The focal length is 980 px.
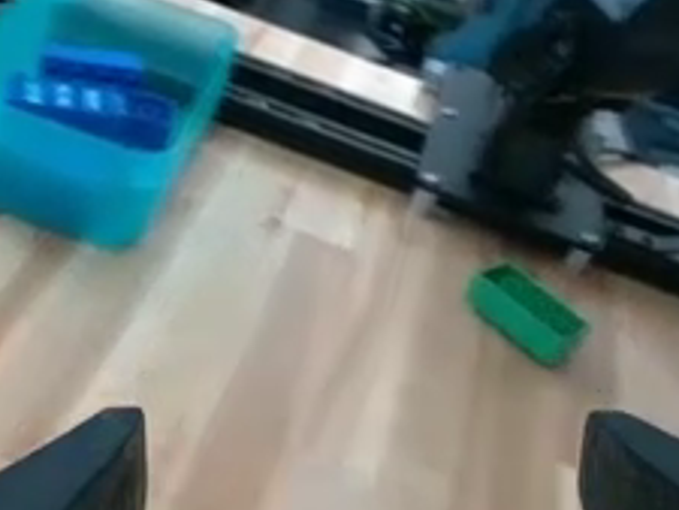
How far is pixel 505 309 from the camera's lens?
1.811 ft

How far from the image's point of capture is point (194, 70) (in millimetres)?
628

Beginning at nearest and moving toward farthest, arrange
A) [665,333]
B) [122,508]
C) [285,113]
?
[122,508] < [665,333] < [285,113]

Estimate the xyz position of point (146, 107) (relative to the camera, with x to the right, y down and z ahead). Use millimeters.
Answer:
(-118, -90, 594)

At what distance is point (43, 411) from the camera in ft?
1.344

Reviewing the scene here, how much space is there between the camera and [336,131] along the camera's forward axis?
662 millimetres

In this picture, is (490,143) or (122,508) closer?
(122,508)

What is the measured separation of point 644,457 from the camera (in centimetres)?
9.3

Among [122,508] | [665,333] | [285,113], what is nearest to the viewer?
[122,508]

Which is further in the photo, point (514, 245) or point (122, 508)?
point (514, 245)

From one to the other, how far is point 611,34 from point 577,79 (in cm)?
3.6

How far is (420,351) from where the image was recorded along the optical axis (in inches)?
20.61

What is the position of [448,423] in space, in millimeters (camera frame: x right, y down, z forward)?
(53, 84, 483)

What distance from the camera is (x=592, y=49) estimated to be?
575 mm

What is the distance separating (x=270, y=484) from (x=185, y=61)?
0.314 metres

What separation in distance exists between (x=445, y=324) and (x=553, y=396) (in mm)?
71

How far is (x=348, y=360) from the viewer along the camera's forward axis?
49.8 cm

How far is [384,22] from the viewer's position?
250.8 cm

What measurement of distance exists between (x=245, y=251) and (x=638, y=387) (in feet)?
0.766

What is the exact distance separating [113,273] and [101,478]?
1.385ft

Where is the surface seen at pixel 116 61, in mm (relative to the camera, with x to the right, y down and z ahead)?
(-138, -118, 599)

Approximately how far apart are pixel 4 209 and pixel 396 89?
14.28 inches

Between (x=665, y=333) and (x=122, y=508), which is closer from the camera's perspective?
(x=122, y=508)
